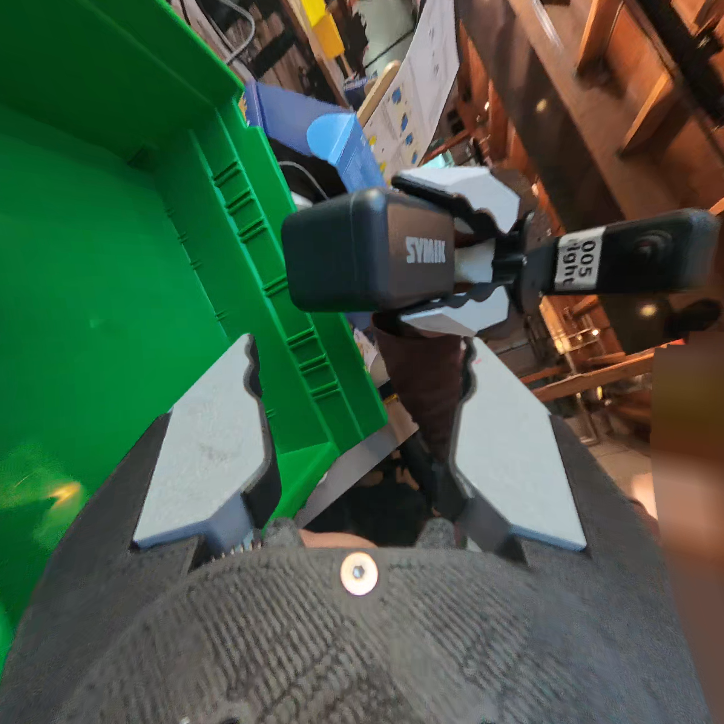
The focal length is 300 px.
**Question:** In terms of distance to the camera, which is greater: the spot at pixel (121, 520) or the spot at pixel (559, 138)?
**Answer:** The spot at pixel (559, 138) sits farther back.

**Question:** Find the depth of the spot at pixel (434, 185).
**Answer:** It's roughly 0.141m from the lens.

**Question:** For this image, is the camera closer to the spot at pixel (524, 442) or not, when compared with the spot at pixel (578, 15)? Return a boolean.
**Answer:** True

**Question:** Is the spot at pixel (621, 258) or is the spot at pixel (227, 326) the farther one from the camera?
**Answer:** That would be the spot at pixel (227, 326).

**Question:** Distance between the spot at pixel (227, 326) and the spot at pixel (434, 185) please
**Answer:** Just about 0.194m.

